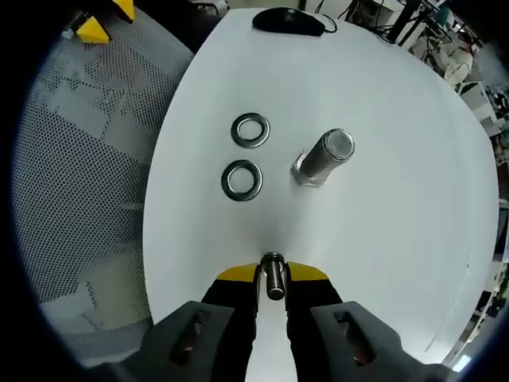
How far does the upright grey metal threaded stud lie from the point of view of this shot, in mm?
approx. 83 mm
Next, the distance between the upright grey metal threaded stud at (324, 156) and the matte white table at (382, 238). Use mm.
approx. 122 mm
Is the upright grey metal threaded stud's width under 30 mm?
yes
